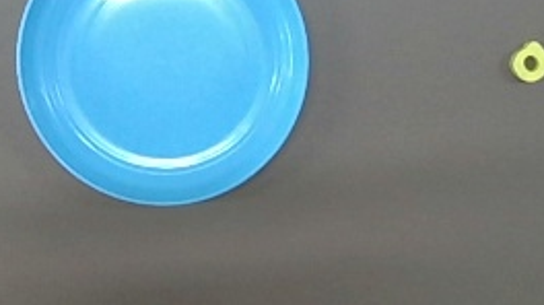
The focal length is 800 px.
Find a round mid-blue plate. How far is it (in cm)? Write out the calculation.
Pixel: (161, 38)
Edges: (17, 59), (308, 59)
Span in pixels = 308 − 17 = 291 px
True span ≈ 19.7 cm
Distance = focal length × true span / span in pixels = 800 × 19.7 / 291 = 54.2 cm
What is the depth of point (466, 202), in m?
0.572
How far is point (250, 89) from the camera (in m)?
0.559
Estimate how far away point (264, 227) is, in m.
0.578
